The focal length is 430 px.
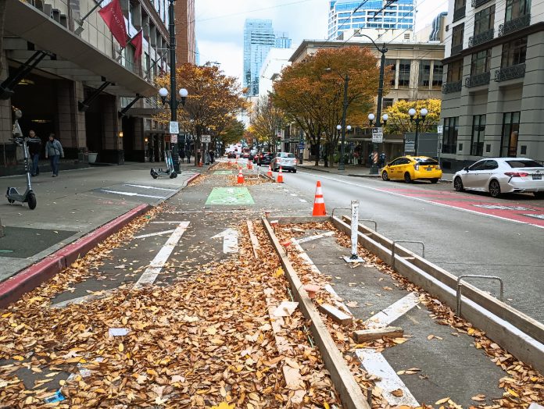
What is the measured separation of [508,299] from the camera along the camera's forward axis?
5.09 m

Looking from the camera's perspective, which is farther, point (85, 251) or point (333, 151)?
point (333, 151)

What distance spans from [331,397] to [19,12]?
15.4 metres

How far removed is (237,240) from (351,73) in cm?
3550

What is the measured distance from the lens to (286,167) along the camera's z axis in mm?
35344

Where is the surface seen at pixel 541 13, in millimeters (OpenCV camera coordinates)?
(15647, -11105, 25141)

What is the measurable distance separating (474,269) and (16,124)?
1079cm

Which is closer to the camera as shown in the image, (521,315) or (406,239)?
(521,315)

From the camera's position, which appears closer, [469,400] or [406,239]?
[469,400]

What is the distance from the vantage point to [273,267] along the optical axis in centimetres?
634

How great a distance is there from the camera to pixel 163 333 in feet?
13.8

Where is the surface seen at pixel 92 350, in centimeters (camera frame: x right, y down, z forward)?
(-160, 130, 386)

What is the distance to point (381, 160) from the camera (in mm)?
45188

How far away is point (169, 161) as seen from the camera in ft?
74.6

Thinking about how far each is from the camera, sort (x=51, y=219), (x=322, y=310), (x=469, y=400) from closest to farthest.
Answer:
(x=469, y=400) → (x=322, y=310) → (x=51, y=219)

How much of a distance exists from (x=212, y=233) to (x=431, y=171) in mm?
18255

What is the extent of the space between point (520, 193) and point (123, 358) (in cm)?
1721

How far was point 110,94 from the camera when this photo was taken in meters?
34.3

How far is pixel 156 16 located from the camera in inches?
1994

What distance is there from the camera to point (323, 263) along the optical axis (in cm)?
675

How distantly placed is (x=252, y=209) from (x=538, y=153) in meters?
21.5

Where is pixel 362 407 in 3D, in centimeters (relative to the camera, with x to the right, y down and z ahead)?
(56, 125, 268)

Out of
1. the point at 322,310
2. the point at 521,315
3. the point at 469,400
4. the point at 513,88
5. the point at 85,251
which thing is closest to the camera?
the point at 469,400
